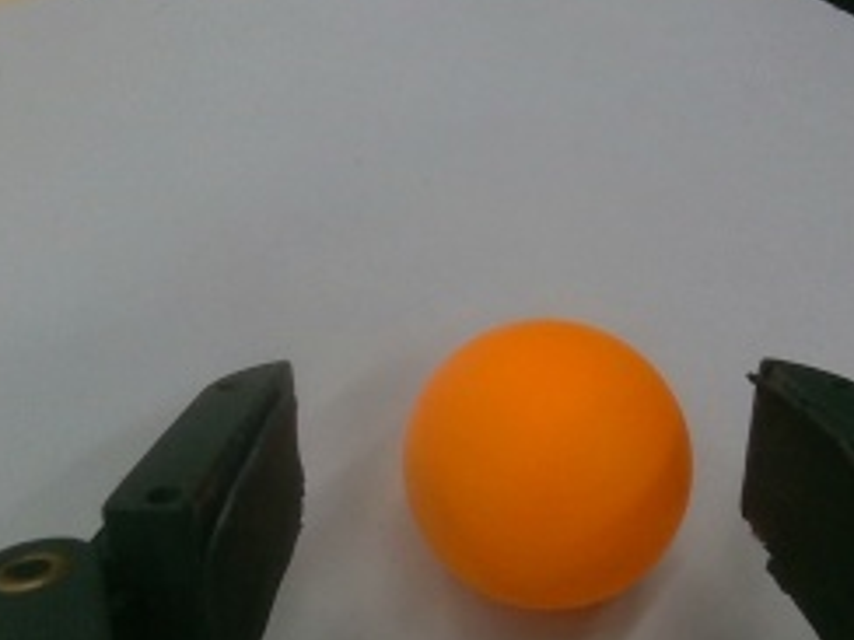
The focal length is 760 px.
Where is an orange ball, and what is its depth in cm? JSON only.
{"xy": [547, 463], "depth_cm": 9.2}
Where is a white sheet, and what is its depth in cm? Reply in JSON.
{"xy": [57, 211], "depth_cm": 15.2}
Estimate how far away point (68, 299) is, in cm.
13.8
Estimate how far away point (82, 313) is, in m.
0.137
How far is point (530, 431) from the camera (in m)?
0.093
